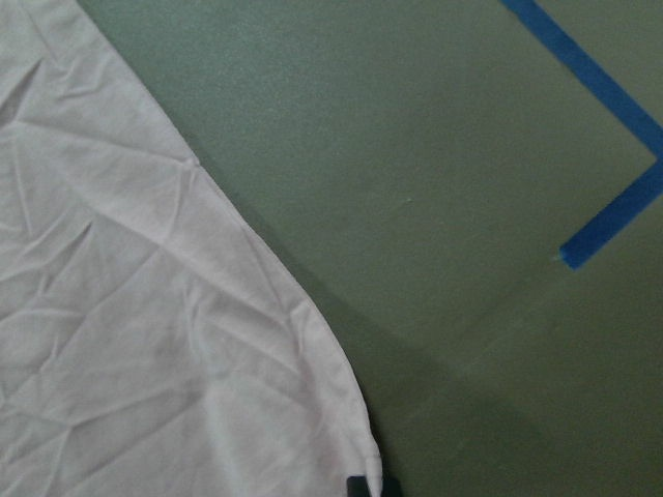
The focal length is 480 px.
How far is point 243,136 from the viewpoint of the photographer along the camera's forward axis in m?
0.192

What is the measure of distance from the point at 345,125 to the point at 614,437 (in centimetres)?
15.2

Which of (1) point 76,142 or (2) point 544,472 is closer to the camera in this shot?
(2) point 544,472

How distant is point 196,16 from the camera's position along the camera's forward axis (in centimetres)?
20.1

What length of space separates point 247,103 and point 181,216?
0.053m

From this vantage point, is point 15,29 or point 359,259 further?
point 15,29

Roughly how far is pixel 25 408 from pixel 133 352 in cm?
4.6

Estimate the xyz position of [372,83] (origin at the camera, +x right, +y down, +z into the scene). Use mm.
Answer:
(16, -66, 193)

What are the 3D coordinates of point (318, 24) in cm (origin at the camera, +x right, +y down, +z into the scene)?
(-0.6, -9.2, 19.8)

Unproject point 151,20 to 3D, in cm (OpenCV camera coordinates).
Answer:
(-7.6, -9.6, 20.1)

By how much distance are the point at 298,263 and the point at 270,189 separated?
0.103 feet

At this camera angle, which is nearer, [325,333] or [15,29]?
[325,333]

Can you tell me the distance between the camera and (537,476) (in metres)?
0.169

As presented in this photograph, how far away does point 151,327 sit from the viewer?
0.599ft

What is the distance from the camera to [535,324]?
0.177 m

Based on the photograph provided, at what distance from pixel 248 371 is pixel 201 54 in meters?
0.130

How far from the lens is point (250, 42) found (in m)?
0.198

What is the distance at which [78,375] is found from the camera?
0.596ft

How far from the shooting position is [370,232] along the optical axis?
185 millimetres

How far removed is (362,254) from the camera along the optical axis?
184 millimetres

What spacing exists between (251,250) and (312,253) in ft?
0.078
